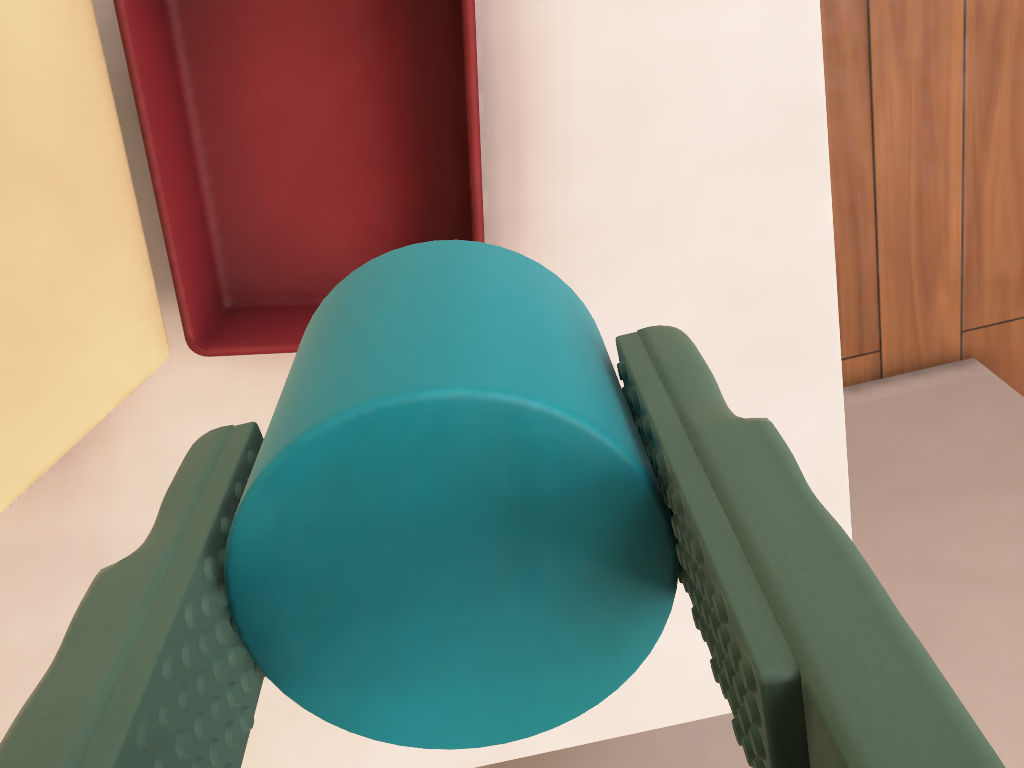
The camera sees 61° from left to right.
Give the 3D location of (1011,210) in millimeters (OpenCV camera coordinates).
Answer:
(743, -258, 1293)

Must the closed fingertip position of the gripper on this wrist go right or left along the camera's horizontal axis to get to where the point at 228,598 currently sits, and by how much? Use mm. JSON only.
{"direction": "left", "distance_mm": 24}

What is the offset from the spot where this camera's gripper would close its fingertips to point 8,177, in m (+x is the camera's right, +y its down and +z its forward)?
(-0.134, -0.064, 0.102)

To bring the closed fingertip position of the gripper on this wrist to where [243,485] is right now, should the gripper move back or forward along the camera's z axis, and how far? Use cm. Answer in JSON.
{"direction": "back", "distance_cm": 2.5}

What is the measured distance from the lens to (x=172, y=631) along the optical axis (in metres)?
0.09

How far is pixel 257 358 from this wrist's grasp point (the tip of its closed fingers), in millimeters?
279

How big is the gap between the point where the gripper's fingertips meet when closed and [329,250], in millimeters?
249

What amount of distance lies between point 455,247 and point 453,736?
0.07 meters

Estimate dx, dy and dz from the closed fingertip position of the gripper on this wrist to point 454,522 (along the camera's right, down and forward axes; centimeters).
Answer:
(0.3, 1.2, -4.3)

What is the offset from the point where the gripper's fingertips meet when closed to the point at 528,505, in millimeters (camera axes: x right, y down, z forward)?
(12, 10, -44)

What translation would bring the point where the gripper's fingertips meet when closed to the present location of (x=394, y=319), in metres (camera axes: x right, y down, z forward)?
(-0.005, -0.013, -0.031)

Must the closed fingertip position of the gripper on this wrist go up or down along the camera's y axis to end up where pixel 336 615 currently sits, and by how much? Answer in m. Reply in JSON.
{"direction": "down", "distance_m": 0.024}

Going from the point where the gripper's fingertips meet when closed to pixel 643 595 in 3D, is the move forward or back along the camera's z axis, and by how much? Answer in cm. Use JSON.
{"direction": "back", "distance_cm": 3.7}

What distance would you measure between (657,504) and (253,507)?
4.7 centimetres

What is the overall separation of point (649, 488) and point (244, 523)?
4.7 cm

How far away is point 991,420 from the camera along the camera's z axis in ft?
4.09

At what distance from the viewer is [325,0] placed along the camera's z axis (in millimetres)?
332

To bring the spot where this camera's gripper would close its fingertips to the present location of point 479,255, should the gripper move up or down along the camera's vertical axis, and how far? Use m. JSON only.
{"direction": "up", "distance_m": 0.025}

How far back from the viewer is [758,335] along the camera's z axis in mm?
413

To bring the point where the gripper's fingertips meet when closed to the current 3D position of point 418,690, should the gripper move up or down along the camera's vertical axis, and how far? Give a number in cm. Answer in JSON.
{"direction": "down", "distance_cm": 3.6}
